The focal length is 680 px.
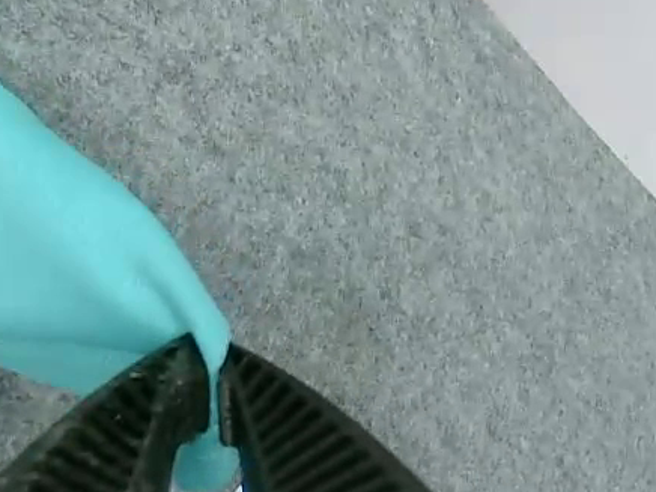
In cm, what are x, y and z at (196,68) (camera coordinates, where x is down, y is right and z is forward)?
(-7.1, -5.3, 27.3)

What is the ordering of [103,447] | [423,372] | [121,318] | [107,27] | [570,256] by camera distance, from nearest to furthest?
[103,447]
[121,318]
[107,27]
[423,372]
[570,256]

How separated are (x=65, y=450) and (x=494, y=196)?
1.035 ft

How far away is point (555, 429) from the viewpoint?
0.400 m

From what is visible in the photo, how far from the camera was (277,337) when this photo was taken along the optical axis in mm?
280

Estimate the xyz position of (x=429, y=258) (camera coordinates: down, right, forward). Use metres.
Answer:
(0.006, 0.050, 0.343)

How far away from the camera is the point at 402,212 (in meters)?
0.335

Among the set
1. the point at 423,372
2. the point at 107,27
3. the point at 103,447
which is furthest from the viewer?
the point at 423,372

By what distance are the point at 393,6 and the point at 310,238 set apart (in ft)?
0.422

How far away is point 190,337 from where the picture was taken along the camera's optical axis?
0.141m

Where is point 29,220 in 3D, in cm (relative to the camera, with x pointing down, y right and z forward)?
(-0.6, -6.6, 14.6)

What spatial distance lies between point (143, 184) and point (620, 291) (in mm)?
322

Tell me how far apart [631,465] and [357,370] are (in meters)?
0.236

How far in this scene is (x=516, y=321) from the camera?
1.262 ft

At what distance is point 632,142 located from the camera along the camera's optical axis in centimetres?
76.5

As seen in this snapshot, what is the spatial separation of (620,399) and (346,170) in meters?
0.248

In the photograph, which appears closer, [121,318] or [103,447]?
[103,447]

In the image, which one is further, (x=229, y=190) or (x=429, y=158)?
(x=429, y=158)

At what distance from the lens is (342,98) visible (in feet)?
1.049

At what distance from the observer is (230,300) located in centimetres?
26.9

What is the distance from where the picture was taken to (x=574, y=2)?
3.259 ft

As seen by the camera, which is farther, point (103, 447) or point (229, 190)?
point (229, 190)

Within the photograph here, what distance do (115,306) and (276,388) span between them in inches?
1.78
